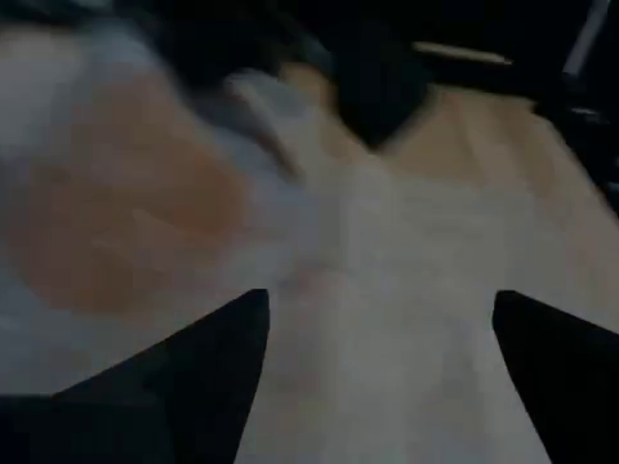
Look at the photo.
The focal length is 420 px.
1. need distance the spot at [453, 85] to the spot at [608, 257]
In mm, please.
Approximately 336 mm
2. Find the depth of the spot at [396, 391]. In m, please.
Approximately 0.223 m
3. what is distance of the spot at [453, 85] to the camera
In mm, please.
Approximately 568 mm
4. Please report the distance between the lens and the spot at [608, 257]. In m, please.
Approximately 0.323 m
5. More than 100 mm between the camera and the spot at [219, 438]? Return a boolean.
False
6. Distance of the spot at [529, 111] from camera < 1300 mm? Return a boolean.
True
